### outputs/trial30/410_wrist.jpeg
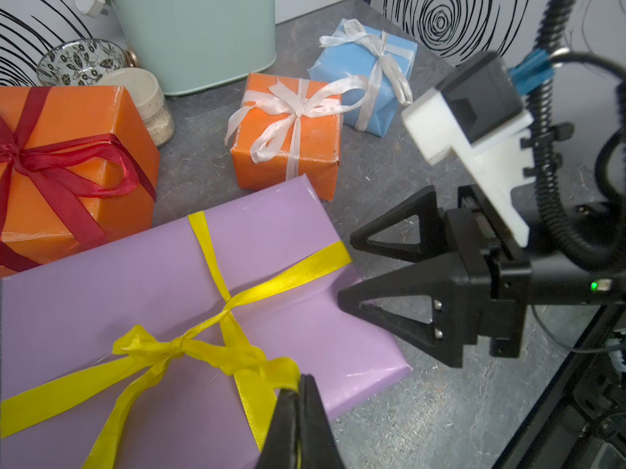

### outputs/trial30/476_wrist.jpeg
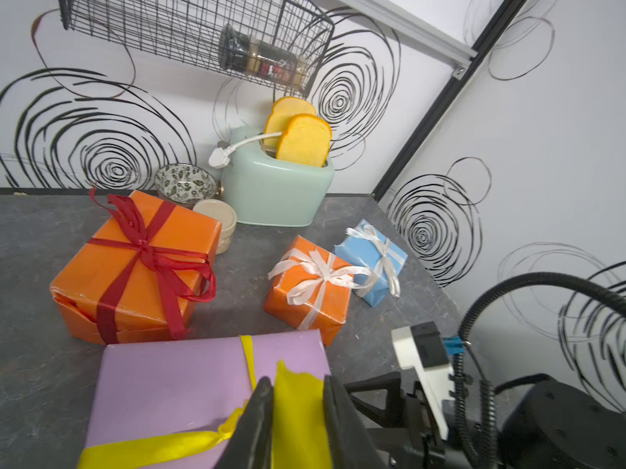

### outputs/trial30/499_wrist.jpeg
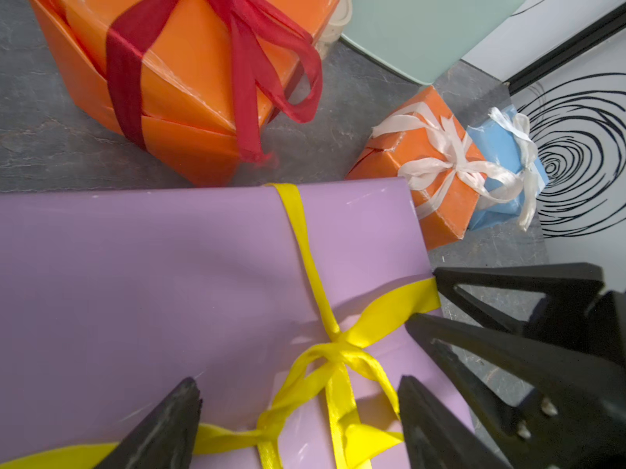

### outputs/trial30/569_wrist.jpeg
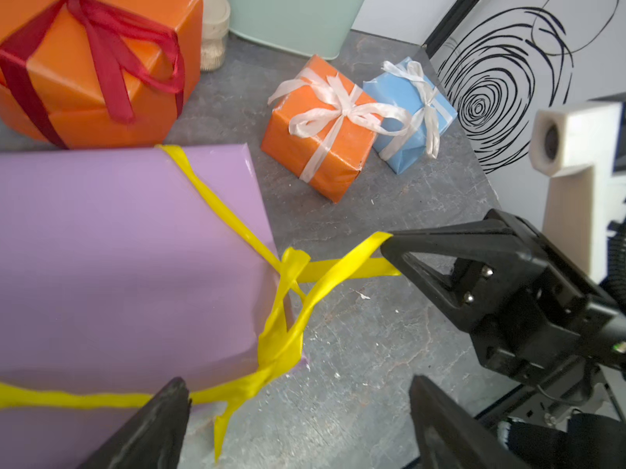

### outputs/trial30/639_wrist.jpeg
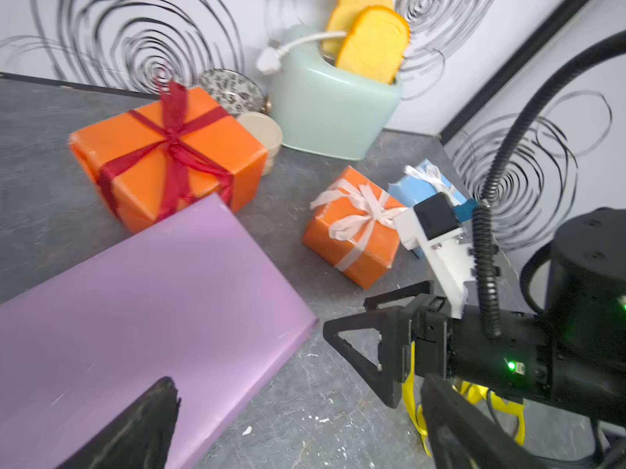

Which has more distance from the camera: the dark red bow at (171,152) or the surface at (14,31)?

The surface at (14,31).

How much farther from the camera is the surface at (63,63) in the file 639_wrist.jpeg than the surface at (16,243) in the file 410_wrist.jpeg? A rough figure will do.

22 centimetres.

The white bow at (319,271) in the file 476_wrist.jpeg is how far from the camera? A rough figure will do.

Approx. 47 centimetres.

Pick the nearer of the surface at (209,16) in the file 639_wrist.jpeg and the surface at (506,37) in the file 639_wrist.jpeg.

The surface at (209,16) in the file 639_wrist.jpeg.

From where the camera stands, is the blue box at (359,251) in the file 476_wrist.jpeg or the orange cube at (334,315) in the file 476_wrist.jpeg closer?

The orange cube.

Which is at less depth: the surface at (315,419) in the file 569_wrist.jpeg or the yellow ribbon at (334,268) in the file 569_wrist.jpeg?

The yellow ribbon at (334,268) in the file 569_wrist.jpeg.

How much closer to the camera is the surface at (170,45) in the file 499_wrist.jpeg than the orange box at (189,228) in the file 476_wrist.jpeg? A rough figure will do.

24 centimetres.

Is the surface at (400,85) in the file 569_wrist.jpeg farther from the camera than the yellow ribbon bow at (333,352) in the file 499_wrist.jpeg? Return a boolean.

True

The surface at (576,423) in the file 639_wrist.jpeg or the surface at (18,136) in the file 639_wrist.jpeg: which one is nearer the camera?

The surface at (18,136) in the file 639_wrist.jpeg.

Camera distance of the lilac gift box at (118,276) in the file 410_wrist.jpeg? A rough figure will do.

Approx. 19 centimetres.

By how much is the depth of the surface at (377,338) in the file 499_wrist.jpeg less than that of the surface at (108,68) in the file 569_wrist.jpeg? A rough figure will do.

6 centimetres.

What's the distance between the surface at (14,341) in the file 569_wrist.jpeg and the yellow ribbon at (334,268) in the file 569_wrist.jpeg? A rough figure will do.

Approx. 18 centimetres.

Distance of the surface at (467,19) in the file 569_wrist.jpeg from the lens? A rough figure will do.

Approx. 66 centimetres.

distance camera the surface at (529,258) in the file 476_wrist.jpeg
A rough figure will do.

Approx. 62 centimetres.

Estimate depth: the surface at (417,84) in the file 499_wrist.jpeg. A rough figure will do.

Approx. 44 centimetres.

